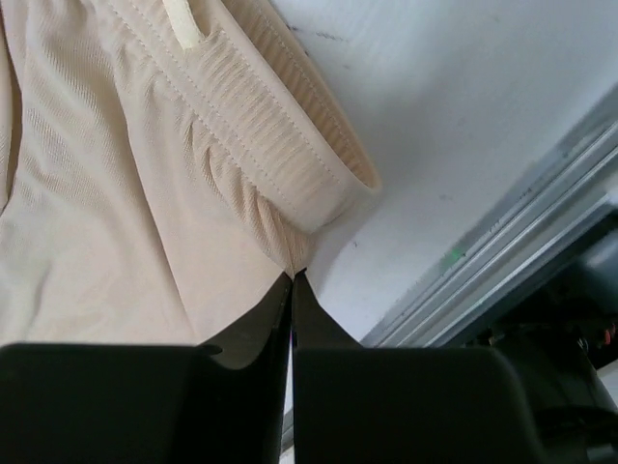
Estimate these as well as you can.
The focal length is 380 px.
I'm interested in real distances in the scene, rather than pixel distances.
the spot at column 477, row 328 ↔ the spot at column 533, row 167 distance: 4 in
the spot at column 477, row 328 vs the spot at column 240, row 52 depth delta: 4 in
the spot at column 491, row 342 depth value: 9 in
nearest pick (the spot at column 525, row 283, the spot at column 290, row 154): The spot at column 290, row 154
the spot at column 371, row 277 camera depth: 9 in
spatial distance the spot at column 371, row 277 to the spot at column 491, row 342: 3 in
